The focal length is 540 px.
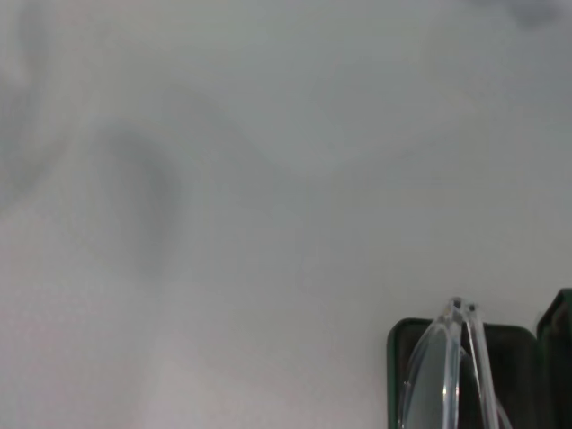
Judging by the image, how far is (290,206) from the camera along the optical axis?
0.951 feet

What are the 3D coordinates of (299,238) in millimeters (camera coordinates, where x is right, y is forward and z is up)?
(7, 282, -13)

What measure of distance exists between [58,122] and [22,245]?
0.072 meters

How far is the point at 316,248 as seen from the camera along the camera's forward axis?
0.281 m

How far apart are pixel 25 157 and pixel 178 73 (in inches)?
3.78

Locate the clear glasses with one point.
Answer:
(447,369)

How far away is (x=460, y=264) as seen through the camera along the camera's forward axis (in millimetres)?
280

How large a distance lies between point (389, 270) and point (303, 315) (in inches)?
1.98

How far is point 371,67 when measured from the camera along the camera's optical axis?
0.331 m

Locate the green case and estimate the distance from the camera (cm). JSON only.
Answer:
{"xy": [516, 377], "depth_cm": 24.3}

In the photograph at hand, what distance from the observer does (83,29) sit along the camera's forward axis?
33.1cm

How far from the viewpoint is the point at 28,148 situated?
0.972 feet

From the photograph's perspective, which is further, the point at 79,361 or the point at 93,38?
the point at 93,38

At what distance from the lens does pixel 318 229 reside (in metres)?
0.285

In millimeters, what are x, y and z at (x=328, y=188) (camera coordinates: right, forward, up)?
(23, 295, 14)

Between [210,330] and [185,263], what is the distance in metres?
0.037

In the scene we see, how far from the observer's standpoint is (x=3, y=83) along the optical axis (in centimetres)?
31.2

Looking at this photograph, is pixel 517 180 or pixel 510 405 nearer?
pixel 510 405
